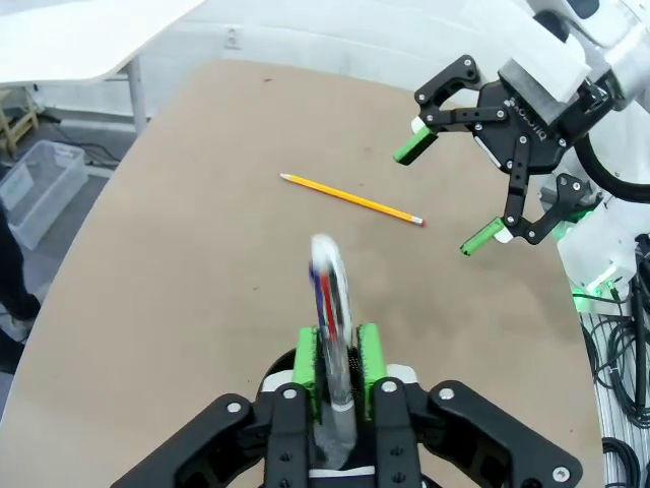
<question>I'd like the distance from the camera to point x=50, y=473. No need to be exact. Answer in a sentence.</question>
<answer>From where the picture was taken, point x=50, y=473 is about 194 mm away.</answer>
<question>Order point x=475, y=369 and point x=205, y=35 by distance to the camera: which is closest? Answer in a sentence.</question>
<answer>Between point x=205, y=35 and point x=475, y=369, the nearer to the camera turns out to be point x=475, y=369.</answer>
<question>I want the one farther from the camera, point x=285, y=72 or point x=188, y=435. Answer in a sentence.</question>
<answer>Depth comparison of point x=285, y=72 and point x=188, y=435: the farther is point x=285, y=72.</answer>
